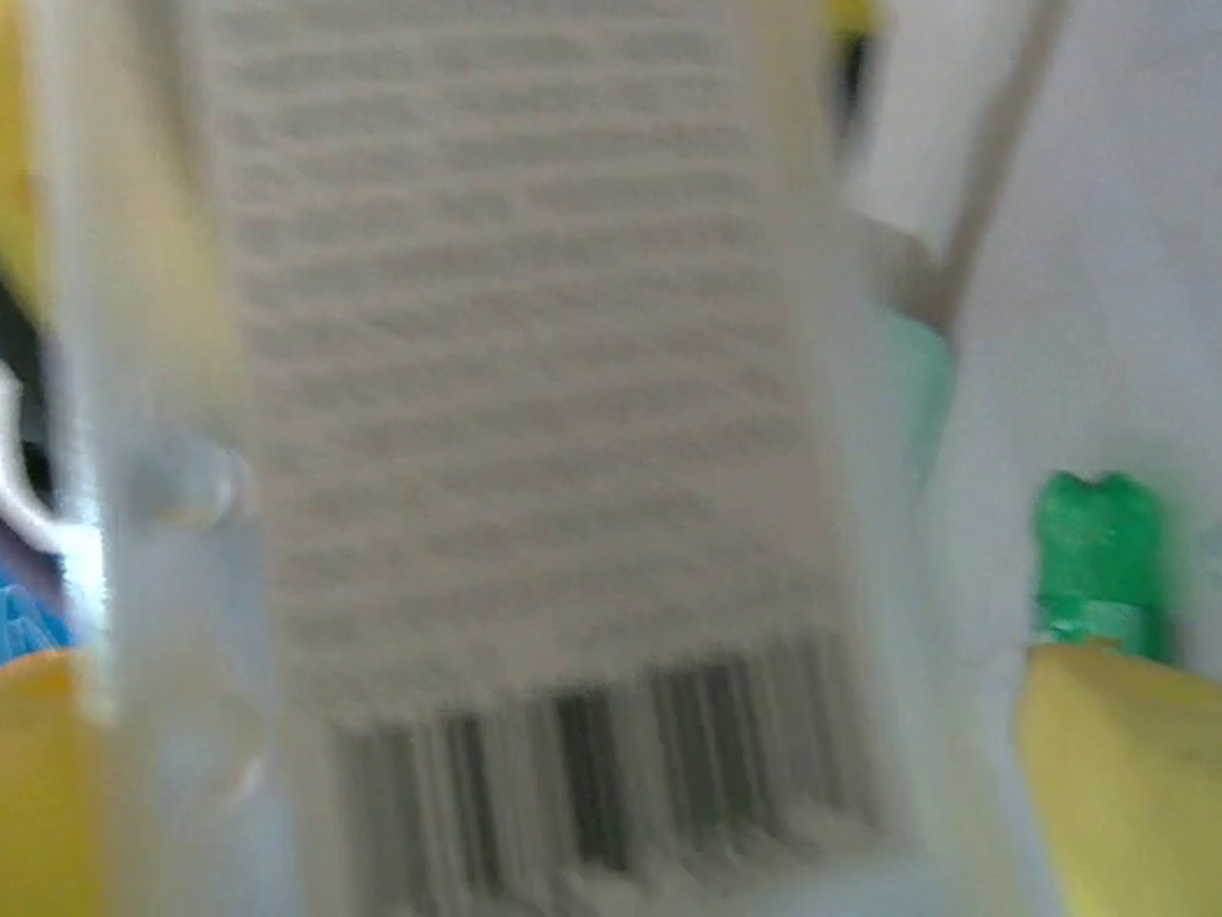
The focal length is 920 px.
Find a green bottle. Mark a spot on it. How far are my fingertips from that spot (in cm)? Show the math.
Where the fingertips would meet: pixel (611, 685), depth ≈ 9.4 cm
Green bottle: pixel (1090, 555), depth ≈ 45.9 cm
Forward = object depth - fingertip depth = 45.9 - 9.4 = 36.5 cm
Right of the fingertips ≈ 24.7 cm
Down from the fingertips ≈ 6.6 cm
Total distance = sqrt(forward^2 + right^2 + down^2) = sqrt(36.5^2 + 24.7^2 + 6.6^2) = 44.6 cm
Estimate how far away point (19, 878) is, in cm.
7.1
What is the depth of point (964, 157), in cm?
76.8
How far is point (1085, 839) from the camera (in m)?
0.087
